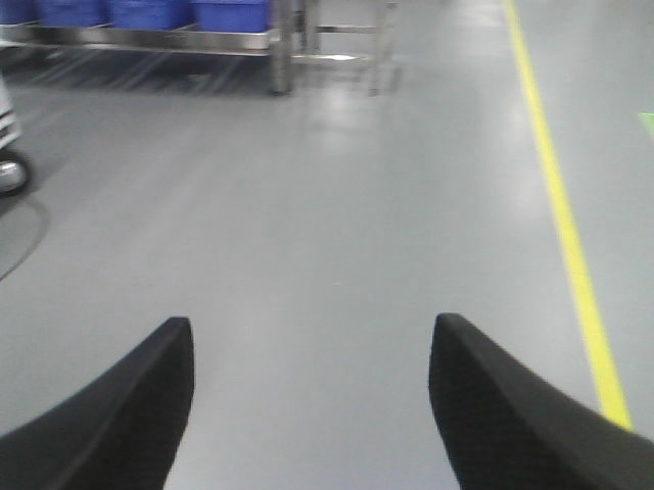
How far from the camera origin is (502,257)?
1.661 m

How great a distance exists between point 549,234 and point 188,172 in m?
1.440

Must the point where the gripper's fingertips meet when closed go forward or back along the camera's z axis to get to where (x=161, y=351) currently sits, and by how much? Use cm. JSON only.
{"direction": "back", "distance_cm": 2.4}

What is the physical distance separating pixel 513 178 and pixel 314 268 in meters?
0.961

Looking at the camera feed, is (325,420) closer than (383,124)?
Yes

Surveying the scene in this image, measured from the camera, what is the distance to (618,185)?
1.986 metres

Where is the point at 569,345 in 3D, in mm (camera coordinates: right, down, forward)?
(683, 329, 1364)

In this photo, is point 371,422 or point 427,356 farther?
point 427,356

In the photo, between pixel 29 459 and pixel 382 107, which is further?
pixel 382 107

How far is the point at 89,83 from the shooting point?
3.053 metres

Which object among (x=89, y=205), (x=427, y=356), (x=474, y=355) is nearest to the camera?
(x=474, y=355)

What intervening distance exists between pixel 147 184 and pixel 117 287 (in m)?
0.626

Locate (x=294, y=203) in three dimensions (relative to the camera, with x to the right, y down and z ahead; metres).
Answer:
(-0.078, -0.075, 1.956)

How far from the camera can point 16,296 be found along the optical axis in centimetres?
157.9

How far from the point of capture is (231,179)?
211.5cm

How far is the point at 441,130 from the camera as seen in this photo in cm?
241.4

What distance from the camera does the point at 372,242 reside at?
5.721 feet

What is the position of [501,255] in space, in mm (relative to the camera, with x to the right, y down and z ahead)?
(613, 108, 1666)

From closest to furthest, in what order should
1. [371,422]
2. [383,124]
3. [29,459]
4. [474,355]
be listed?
[29,459]
[474,355]
[371,422]
[383,124]

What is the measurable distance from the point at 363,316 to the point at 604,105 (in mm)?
1932

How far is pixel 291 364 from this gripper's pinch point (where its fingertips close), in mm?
1268

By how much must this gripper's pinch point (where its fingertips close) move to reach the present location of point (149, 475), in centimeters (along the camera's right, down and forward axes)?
(-3.0, 1.5, -2.9)

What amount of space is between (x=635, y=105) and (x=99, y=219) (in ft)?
8.452

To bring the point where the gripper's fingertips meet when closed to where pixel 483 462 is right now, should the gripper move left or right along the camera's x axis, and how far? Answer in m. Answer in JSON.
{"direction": "right", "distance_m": 0.031}

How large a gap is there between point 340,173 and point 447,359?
2.029 meters

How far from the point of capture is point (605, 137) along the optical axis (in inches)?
90.78

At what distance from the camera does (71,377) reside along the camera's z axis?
52.20 inches
